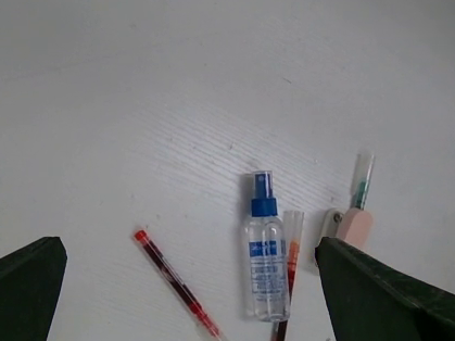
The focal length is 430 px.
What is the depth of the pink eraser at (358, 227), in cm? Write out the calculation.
Actual span ~ 2.6 cm
Opposite edges: (342, 219), (368, 232)
Span in pixels = sqrt((368 - 342)**2 + (232 - 219)**2) = 29 px
Depth = focal length * actual span / span in pixels = 430 * 2.6 / 29 = 38.6 cm
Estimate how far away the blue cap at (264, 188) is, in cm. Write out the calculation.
Actual span ~ 3.9 cm
Opposite edges: (264, 172), (264, 216)
Span in pixels = 216 - 172 = 44 px
Depth = focal length * actual span / span in pixels = 430 * 3.9 / 44 = 38.1 cm
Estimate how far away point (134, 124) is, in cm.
35.7
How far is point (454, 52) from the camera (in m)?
0.47
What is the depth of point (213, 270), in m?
0.37
